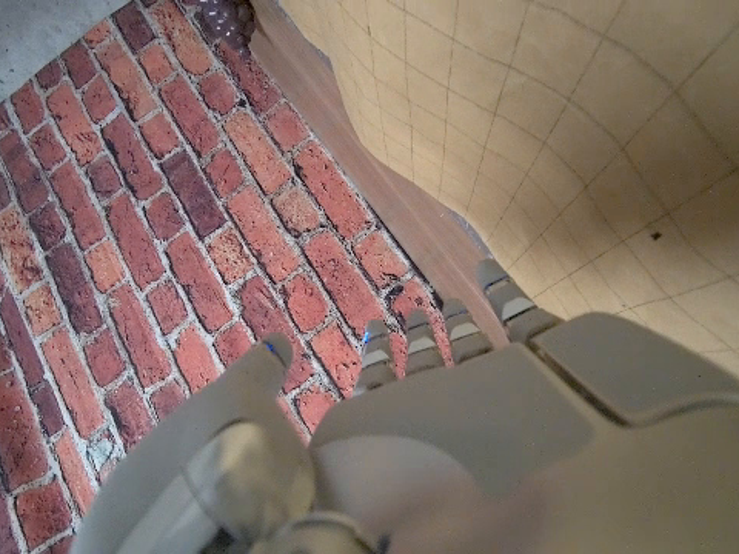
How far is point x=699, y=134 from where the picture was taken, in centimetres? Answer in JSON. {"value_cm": 9.8}
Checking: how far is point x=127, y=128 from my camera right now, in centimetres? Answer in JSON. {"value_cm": 68.6}
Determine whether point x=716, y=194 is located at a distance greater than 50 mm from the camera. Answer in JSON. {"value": true}
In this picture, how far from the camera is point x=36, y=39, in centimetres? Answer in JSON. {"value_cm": 75.8}
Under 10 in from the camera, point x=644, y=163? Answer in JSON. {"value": true}
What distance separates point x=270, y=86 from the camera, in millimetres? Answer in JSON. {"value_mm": 667}
